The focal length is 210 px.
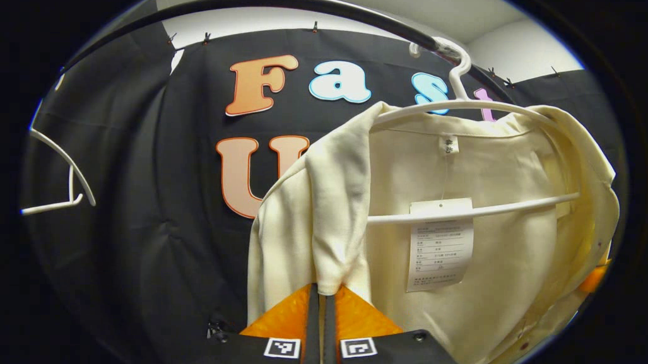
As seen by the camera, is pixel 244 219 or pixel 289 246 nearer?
pixel 289 246

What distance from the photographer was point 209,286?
682 mm

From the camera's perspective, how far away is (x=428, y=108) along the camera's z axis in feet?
0.410

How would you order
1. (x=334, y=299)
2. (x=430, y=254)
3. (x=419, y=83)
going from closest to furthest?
1. (x=334, y=299)
2. (x=430, y=254)
3. (x=419, y=83)

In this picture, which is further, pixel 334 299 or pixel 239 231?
pixel 239 231

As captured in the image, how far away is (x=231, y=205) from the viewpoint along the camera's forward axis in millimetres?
703

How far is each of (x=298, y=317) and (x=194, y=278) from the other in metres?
0.875

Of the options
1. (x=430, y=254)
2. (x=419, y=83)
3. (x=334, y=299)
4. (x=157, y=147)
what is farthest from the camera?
(x=419, y=83)

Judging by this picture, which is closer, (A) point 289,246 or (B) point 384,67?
(A) point 289,246

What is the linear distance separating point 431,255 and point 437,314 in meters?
0.076

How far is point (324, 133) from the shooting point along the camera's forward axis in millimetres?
703

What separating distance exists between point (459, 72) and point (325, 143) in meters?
0.135

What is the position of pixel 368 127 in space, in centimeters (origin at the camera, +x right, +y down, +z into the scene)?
(3.0, -4.2, 12.9)

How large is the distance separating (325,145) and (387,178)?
2.04 inches

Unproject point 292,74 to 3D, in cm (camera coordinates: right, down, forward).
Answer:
(-13.0, -51.1, 72.8)

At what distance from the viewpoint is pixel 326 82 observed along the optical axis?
0.732m

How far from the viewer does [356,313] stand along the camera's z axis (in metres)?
0.084

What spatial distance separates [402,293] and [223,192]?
72.7 centimetres

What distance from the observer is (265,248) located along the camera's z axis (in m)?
0.137

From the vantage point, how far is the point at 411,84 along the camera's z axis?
2.472 ft

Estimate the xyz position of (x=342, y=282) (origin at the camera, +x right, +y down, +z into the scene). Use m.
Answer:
(0.012, 0.075, 0.116)

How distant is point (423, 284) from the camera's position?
125 mm

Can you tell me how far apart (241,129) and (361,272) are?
0.725 metres
